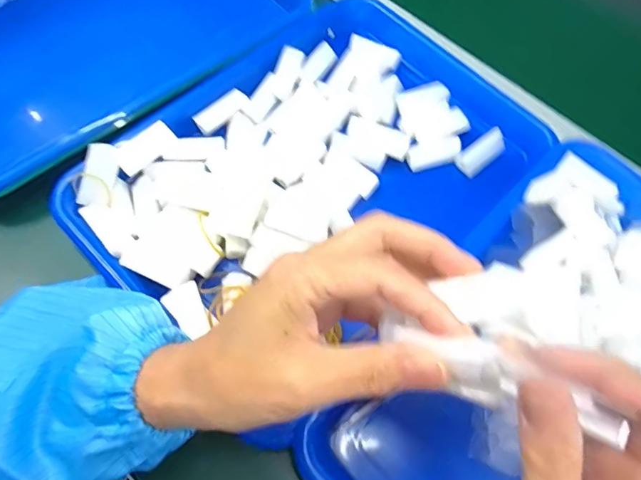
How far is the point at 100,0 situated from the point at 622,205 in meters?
0.564

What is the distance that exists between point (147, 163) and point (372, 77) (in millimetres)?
202

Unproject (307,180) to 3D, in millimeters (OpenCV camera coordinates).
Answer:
(-10, -46, 372)

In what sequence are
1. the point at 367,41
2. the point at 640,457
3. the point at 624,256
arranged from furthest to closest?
the point at 367,41 → the point at 624,256 → the point at 640,457

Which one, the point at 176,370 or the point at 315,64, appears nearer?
the point at 176,370

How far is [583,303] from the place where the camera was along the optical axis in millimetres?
324

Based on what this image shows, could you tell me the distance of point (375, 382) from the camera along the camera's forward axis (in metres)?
0.202

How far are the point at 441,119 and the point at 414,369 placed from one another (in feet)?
0.864

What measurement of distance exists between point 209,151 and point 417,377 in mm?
252

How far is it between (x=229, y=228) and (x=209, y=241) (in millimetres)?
17

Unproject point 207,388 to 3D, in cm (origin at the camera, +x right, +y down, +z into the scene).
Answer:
(-4.9, 6.4, 21.5)

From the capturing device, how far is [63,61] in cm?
56.2

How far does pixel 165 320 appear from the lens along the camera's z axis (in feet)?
0.871

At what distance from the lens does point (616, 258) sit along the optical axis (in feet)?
1.101

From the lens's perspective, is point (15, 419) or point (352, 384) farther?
point (15, 419)

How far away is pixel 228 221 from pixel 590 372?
250 millimetres

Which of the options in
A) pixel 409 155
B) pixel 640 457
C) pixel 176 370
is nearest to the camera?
pixel 640 457

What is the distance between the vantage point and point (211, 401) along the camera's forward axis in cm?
21.4

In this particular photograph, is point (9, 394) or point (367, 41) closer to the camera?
point (9, 394)

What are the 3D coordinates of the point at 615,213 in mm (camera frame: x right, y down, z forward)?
(221, -20, 350)

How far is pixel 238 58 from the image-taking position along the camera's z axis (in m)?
0.407

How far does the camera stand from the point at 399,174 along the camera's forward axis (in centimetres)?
38.8

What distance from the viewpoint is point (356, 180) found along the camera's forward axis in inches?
15.01
